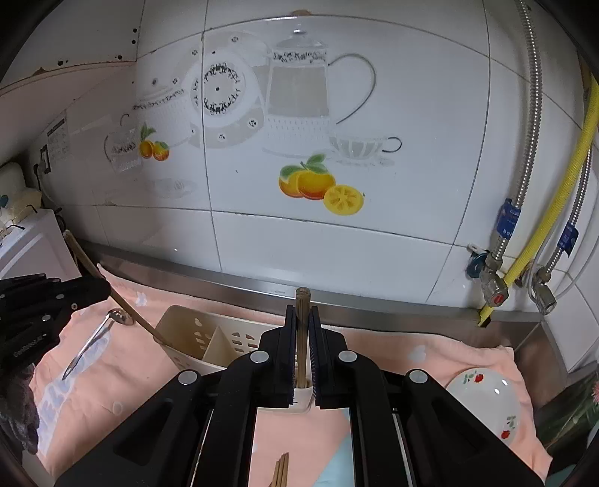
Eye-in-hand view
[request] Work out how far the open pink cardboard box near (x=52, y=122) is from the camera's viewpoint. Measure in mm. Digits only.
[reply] no open pink cardboard box in this image
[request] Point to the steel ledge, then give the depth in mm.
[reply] (x=374, y=307), 318 millimetres
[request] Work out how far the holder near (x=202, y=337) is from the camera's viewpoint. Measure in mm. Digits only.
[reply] 287
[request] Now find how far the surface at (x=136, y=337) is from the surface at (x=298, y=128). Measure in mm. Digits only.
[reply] 453
